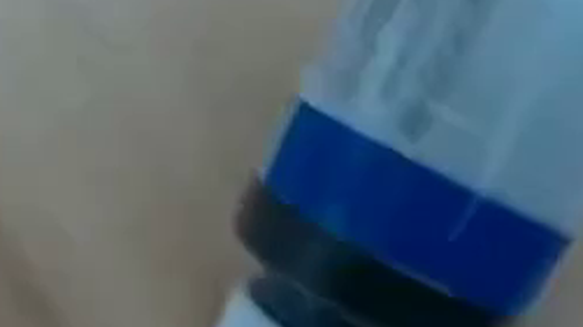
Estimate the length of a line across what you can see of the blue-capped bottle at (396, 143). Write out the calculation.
Real size ≈ 3.3 cm
Edges: (302, 88), (568, 244)
Apparent size = sqrt((568 - 302)^2 + (244 - 88)^2) = 308 px
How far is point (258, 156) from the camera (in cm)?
10.8
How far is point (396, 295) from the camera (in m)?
0.08
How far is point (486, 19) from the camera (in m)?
0.07
